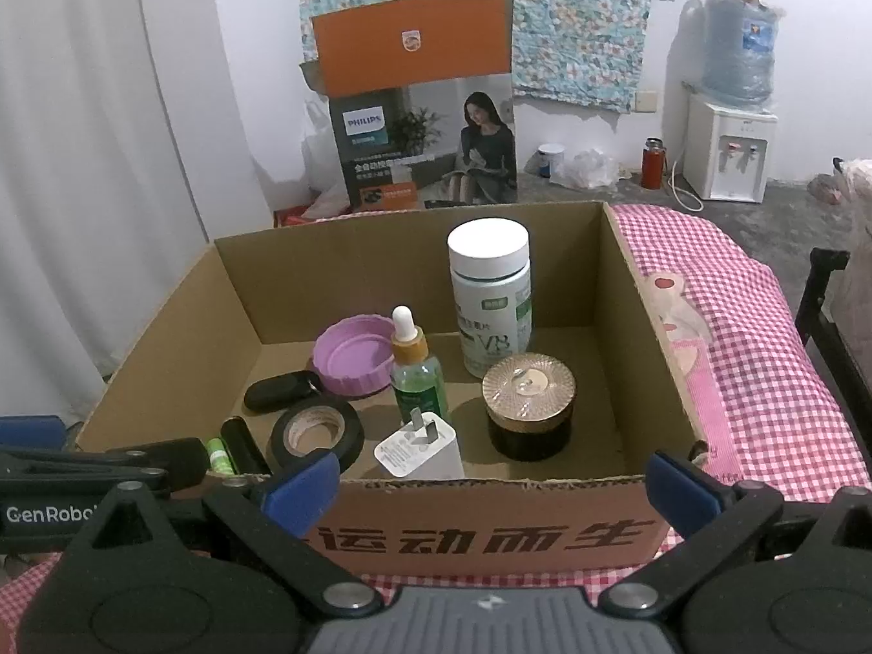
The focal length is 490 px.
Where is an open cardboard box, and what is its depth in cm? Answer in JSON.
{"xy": [484, 537], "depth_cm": 20.4}
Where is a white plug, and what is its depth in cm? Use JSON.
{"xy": [419, 453], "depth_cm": 25.2}
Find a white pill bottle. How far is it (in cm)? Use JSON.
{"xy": [491, 295], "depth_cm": 30.3}
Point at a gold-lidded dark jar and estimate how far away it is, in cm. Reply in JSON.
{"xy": [528, 408], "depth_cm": 27.9}
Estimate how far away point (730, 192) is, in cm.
156.4
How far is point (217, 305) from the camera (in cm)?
34.1
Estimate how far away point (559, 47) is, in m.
1.482
